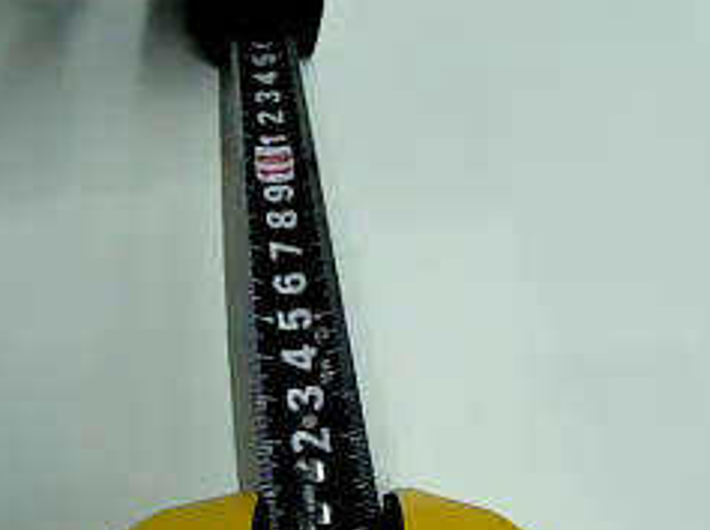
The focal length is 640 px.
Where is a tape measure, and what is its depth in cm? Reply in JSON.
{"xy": [310, 453], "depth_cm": 11.4}
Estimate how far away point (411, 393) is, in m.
0.149
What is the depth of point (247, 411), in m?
0.144
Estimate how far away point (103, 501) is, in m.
0.126
